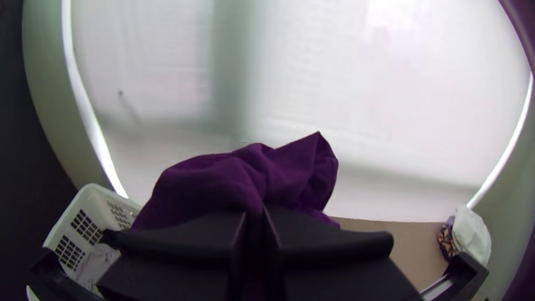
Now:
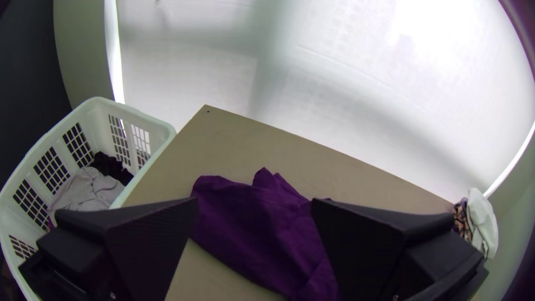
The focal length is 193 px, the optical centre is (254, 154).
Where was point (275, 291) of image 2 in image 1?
out of view
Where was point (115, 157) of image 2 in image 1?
[120, 231]
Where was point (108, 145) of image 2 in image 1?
[113, 223]
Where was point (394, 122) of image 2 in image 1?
[370, 172]
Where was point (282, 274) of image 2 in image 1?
out of view
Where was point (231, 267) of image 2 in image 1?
out of view
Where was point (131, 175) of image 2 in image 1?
hidden
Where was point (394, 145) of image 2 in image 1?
[373, 189]
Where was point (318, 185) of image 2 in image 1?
hidden
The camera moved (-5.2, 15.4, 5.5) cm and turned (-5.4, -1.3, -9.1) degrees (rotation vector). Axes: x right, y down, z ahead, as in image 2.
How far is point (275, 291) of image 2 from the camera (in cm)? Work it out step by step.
Match in image 1: out of view, so can't triangulate
Depth by eye ≈ 22.0 cm
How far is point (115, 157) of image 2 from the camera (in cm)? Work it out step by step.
Match in image 1: (120, 231)
Lens distortion: too large to triangulate
Depth by eye ≈ 56.5 cm
